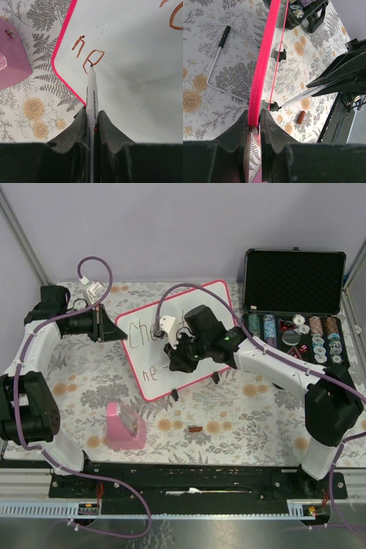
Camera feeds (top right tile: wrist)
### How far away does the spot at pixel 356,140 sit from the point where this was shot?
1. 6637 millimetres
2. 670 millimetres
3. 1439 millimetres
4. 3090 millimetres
2.

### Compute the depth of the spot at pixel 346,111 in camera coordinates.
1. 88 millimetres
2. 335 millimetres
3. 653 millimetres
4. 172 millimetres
3.

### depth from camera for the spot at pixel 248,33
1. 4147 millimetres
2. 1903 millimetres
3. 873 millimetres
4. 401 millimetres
4.

